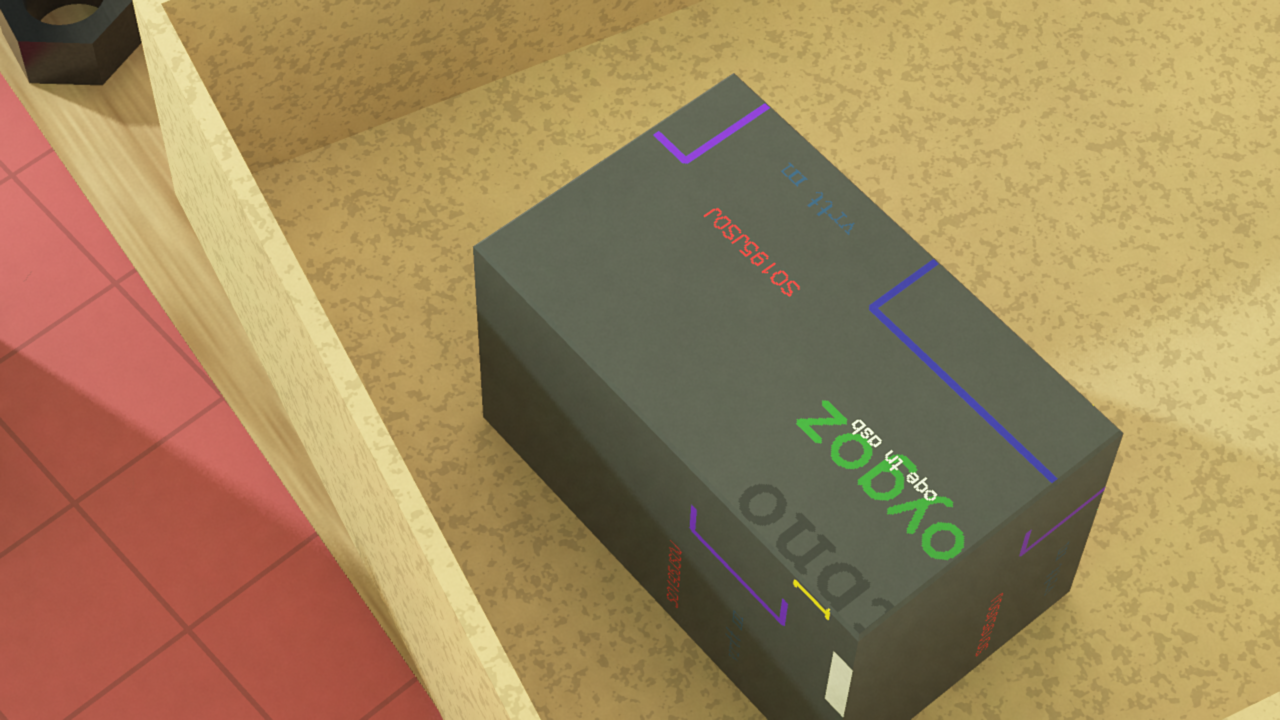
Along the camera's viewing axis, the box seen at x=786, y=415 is 53 centimeters out.
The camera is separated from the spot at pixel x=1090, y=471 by 54 centimeters.
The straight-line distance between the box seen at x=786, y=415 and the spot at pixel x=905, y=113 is 15 centimeters.
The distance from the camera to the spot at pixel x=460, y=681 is 53 centimeters.
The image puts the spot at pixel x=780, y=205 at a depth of 56 centimeters.
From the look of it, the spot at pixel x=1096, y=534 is 60 centimeters from the camera.
